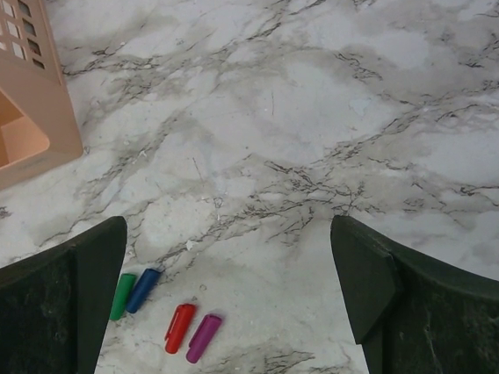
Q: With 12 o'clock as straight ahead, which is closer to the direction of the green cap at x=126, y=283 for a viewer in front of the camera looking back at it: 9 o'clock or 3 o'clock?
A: 3 o'clock
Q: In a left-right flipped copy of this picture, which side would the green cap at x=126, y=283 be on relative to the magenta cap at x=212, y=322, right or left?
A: right
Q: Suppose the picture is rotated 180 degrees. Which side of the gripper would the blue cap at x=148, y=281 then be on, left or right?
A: right
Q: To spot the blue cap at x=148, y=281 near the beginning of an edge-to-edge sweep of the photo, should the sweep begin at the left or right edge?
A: left
